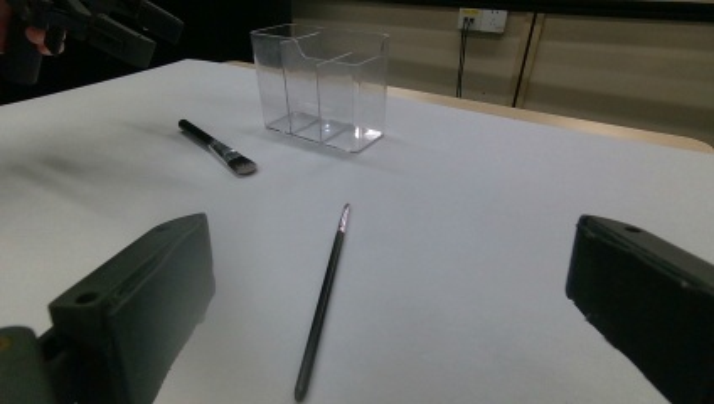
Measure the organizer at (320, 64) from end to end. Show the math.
Actual size ≈ 13.0 cm
Edge pixels: (259, 85), (384, 90)
Apparent size = √((384 - 259)² + (90 - 85)²) = 125 px
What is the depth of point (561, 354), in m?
0.177
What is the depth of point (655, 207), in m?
0.276
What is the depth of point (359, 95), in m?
0.326
